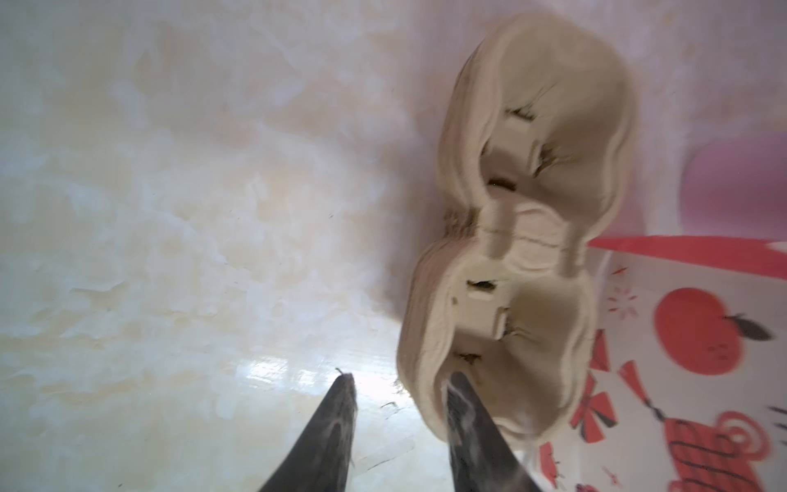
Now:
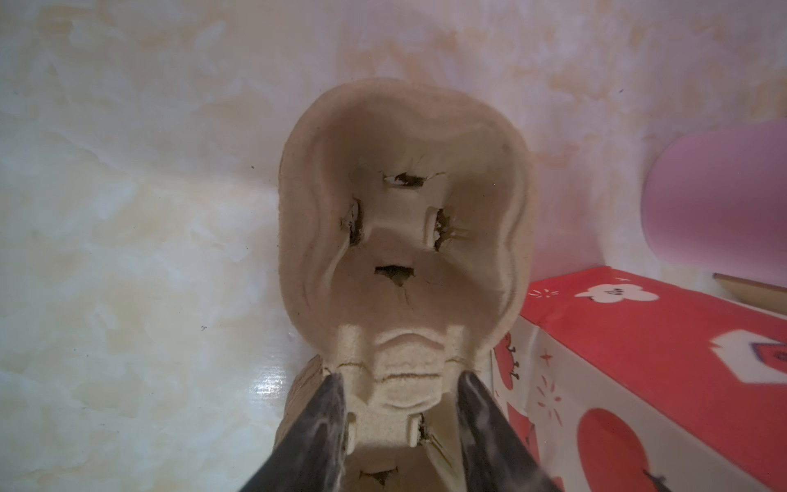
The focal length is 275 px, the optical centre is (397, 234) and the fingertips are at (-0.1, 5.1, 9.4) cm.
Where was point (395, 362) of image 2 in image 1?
[528, 227]
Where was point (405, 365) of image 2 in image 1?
[534, 232]
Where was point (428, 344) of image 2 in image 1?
[552, 220]
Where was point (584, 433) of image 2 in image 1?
[662, 312]
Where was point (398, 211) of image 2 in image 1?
[511, 138]
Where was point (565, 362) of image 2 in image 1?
[642, 267]
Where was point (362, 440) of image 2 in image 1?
[459, 324]
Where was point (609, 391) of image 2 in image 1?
[690, 273]
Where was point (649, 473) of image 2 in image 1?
[726, 316]
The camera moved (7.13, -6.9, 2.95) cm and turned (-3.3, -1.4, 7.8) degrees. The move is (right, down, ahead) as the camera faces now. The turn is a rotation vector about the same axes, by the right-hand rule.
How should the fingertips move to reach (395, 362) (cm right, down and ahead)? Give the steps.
In image 1: (528, 227)
Lens distortion: small
Without the rotation = (528, 227) rotated by (3.3, 1.4, -7.8) degrees = (534, 192)
Parallax in y = 192 - 362 = -170 px
Pixels from centre = 192 - 234 = -42 px
Depth = (focal length * move down - pixels from centre * move ahead) / parallax = (275 * (-6.9) - (-42) * 2.95) / (-170) = (-1897.5 - (-123.9)) / (-170) = -1773.6 / (-170) = 10.4 cm
Right of the camera ~ -0.1 cm
Down from the camera ~ 4.5 cm
Offset = (right, down, depth) - fingertips = (-0.1, 4.5, 10.4) - (-0.1, 5.1, 9.4) = (0.0, -0.6, 1.0) cm
Is that point where the fingertips would close? maybe
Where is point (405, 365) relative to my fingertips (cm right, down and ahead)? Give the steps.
In image 1: (534, 232)
Lens distortion: small
Without the rotation = (534, 232) rotated by (3.3, 1.4, -7.8) degrees = (540, 197)
Parallax in y = 197 - 365 = -168 px
Pixels from centre = 197 - 234 = -37 px
Depth = (focal length * move down - pixels from centre * move ahead) / parallax = (275 * (-6.9) - (-37) * 2.95) / (-168) = (-1897.5 - (-109.15)) / (-168) = -1788.35 / (-168) = 10.6 cm
Right of the camera ~ 0.3 cm
Down from the camera ~ 4.8 cm
Offset = (right, down, depth) - fingertips = (0.3, 4.8, 10.6) - (-0.1, 5.1, 9.4) = (0.4, -0.3, 1.2) cm
Is that point where the fingertips would close? maybe
